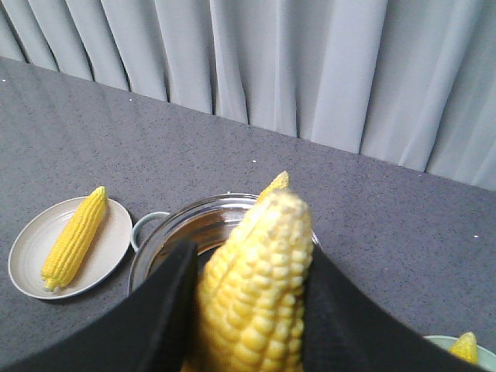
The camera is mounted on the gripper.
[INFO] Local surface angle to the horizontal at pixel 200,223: 75 deg
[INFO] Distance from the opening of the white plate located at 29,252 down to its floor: 1.7 cm
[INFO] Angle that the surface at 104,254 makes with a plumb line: 82 deg
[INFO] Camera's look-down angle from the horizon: 47 deg
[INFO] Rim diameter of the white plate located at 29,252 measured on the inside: 18.8 cm
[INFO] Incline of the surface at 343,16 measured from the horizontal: 88 deg
